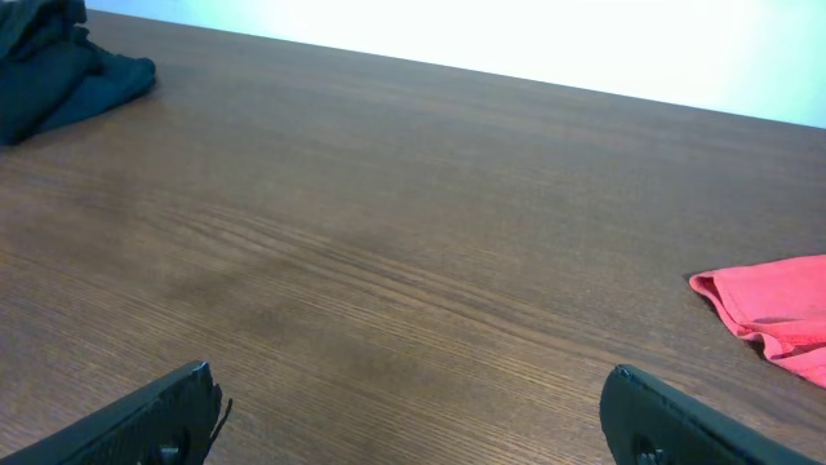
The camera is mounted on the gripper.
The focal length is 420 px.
**how far to the red cloth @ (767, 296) from the fingertips
Reply in plain English.**
Measured from the fingertips, the red cloth is 32.3 cm away.

